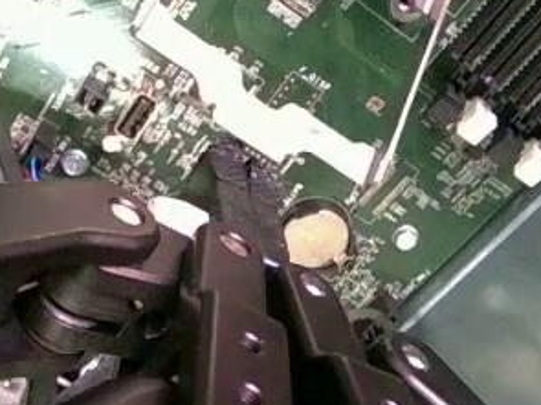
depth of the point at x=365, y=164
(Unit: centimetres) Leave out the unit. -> 15.8
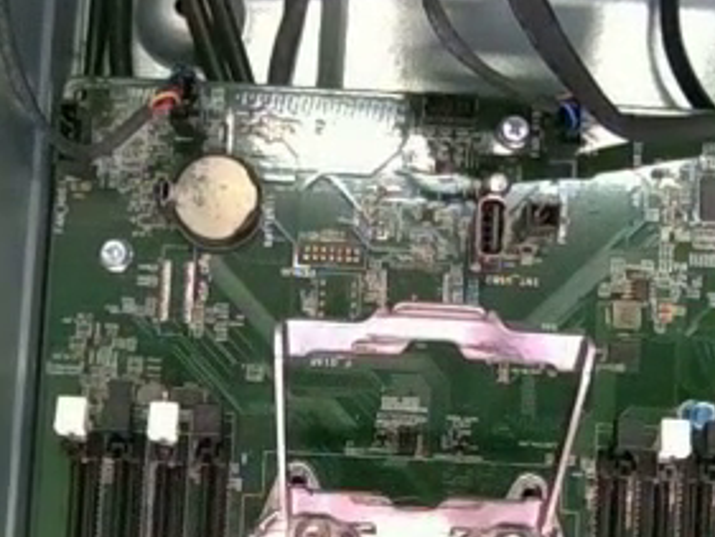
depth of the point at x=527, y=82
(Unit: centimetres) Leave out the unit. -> 26.8
